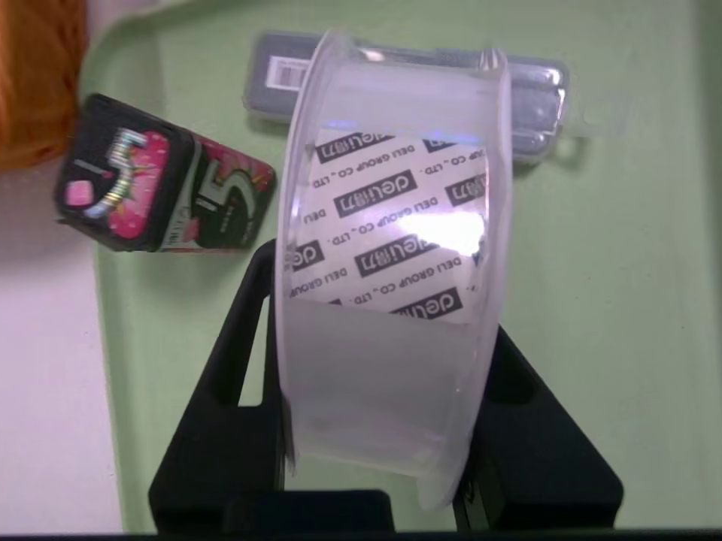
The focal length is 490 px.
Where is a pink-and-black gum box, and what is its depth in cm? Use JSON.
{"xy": [165, 196], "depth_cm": 15.0}
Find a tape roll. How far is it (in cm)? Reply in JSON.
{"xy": [390, 300], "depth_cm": 7.7}
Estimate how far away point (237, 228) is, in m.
0.202
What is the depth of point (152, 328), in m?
0.249
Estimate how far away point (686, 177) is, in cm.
17.1
